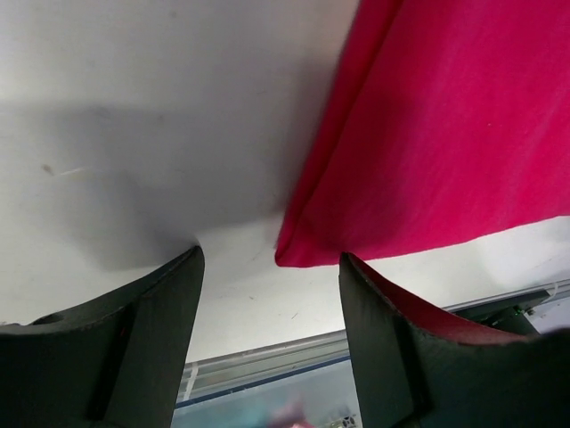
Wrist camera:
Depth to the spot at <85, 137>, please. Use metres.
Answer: Roughly 0.094 m
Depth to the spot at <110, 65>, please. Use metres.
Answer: Roughly 0.083 m
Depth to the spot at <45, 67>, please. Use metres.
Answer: Roughly 0.079 m
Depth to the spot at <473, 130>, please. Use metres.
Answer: Roughly 0.138 m
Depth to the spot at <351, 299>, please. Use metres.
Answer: Roughly 0.125 m
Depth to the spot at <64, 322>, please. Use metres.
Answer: Roughly 0.071 m
